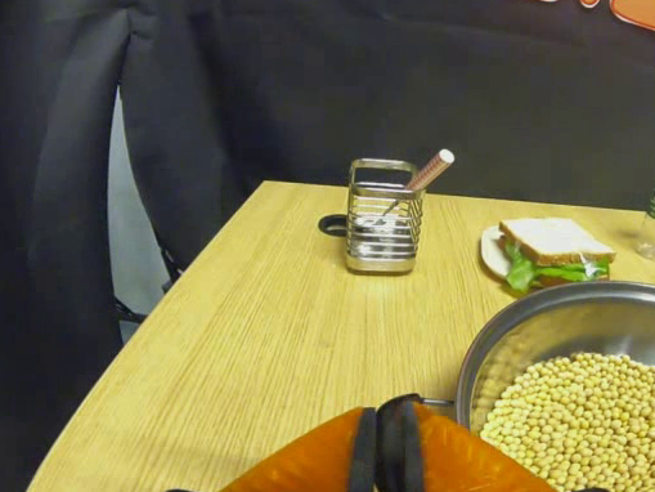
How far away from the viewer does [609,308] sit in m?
0.241

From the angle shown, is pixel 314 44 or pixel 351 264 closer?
pixel 351 264

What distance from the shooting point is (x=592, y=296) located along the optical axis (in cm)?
24.0

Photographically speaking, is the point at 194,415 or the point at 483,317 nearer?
the point at 194,415

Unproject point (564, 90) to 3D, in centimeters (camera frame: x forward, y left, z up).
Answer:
(55.8, -39.2, 29.1)

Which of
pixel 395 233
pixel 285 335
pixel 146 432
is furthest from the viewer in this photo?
pixel 395 233

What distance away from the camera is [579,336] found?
0.807ft

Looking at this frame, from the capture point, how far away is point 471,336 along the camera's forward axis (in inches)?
12.60

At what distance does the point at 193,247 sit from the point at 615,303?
0.767 m

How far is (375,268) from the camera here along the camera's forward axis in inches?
15.78

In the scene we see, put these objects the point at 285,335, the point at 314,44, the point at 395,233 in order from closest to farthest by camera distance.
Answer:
the point at 285,335 → the point at 395,233 → the point at 314,44

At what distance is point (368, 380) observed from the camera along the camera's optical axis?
0.899 ft

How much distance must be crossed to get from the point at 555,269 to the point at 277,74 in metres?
0.557

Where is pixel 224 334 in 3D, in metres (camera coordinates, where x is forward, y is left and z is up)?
(0.306, 0.081, -0.078)

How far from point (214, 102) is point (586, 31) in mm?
681

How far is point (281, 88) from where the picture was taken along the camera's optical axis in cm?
65.8

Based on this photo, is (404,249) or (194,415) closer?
(194,415)

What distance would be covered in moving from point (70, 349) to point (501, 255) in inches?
27.76

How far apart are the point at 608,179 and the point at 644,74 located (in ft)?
0.788

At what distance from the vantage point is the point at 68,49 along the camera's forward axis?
1.548 feet

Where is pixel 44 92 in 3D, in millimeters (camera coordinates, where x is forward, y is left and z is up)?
(464, 435, 237)

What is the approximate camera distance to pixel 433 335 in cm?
32.1

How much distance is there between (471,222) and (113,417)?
0.488 metres
